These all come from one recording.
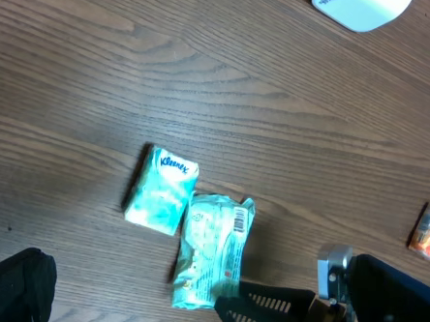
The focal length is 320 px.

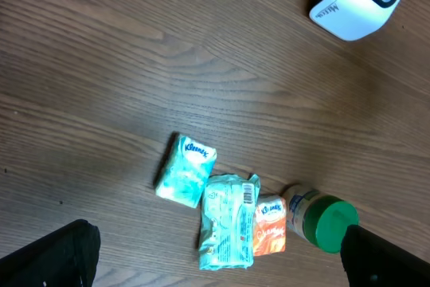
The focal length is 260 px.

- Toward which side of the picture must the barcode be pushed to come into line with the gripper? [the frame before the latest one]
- left
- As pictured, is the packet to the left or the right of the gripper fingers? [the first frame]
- right
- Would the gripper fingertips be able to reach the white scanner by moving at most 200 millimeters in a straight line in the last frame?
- no
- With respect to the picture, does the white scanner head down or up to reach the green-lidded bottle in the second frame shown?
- down
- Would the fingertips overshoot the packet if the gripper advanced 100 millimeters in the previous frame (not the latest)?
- no
